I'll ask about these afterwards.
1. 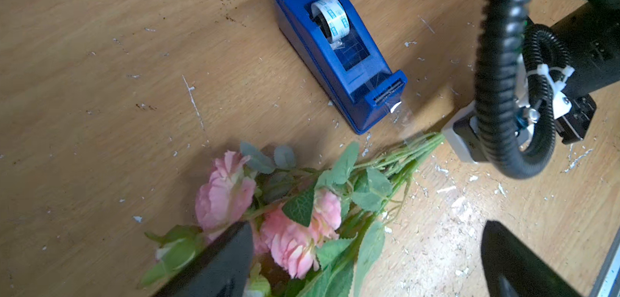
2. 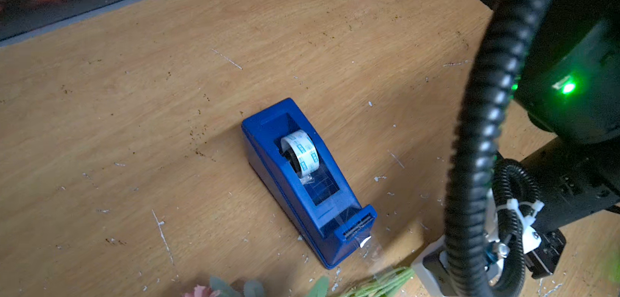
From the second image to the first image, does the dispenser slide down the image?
no
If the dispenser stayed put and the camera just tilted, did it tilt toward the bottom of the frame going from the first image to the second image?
no
